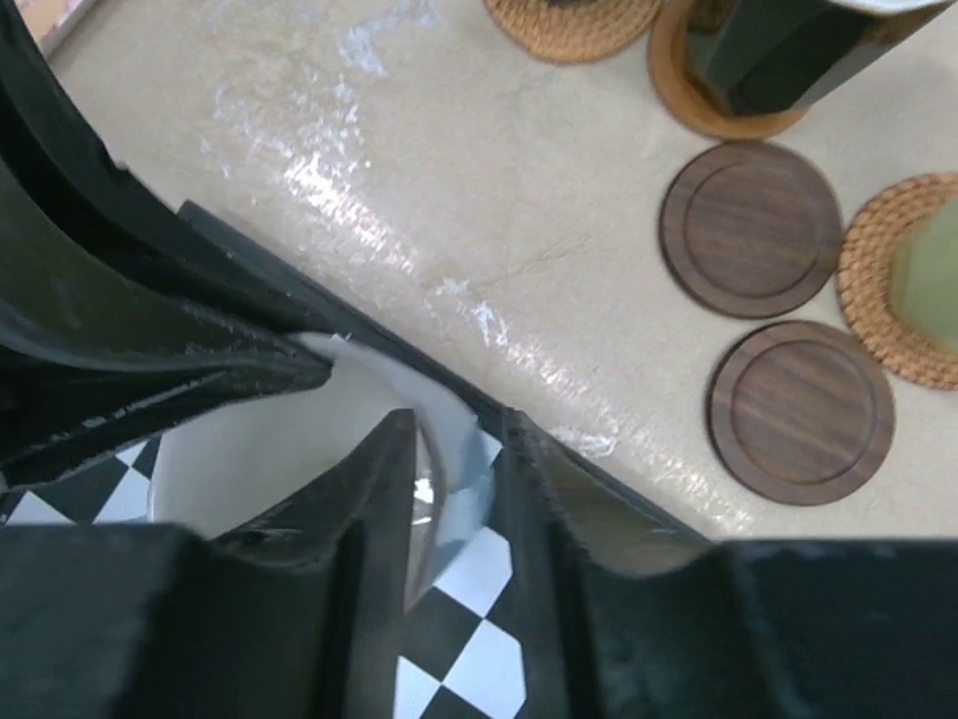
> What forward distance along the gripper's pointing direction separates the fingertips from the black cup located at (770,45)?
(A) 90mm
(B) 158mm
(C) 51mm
B
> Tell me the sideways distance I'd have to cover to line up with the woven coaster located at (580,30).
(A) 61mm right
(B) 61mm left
A
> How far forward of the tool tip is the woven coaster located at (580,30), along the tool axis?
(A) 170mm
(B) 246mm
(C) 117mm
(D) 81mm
B
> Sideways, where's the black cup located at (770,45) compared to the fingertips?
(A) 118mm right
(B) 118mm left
A
